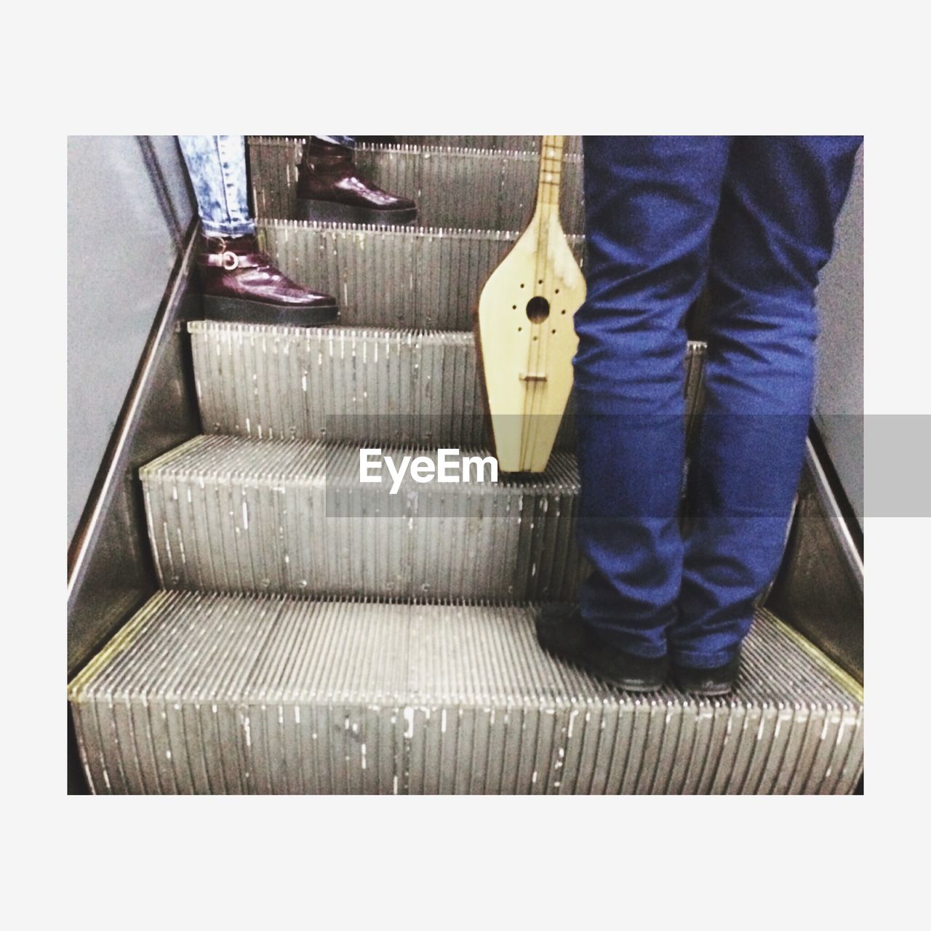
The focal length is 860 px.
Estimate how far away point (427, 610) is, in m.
1.278
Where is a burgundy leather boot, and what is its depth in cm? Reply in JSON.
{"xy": [255, 288], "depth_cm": 145.8}
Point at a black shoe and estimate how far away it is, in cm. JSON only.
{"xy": [596, 651], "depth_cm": 111.3}
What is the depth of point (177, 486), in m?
1.239
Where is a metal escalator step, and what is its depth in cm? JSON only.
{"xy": [436, 710], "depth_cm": 107.5}
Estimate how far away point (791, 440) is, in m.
1.008
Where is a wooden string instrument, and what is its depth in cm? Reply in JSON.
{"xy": [531, 329], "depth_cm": 127.2}
